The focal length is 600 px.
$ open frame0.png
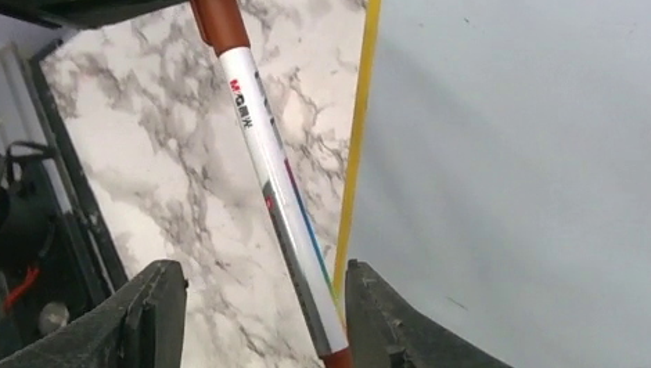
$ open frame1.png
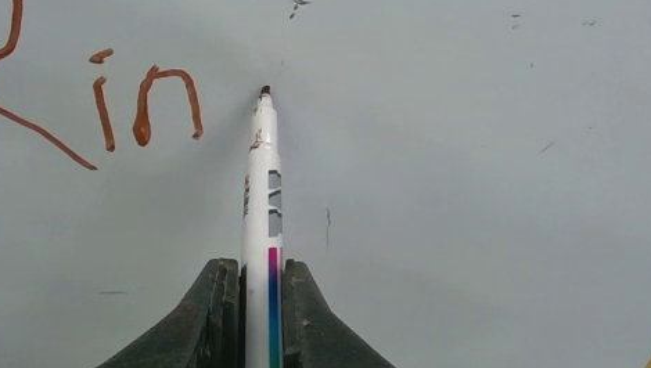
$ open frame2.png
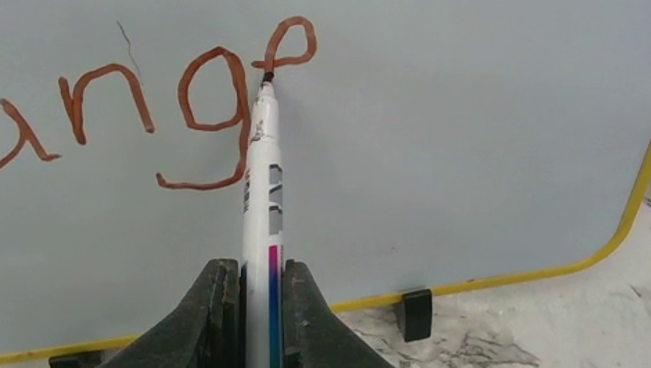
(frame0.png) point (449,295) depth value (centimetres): 28.6
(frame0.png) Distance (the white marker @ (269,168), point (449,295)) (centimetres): 14.9
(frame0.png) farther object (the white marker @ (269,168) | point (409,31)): point (409,31)
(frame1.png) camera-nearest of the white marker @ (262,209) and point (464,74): white marker @ (262,209)
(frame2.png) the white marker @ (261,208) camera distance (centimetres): 15.1
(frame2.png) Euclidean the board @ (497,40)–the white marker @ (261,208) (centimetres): 10.2
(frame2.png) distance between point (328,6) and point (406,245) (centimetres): 11.2
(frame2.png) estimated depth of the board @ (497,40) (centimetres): 20.0
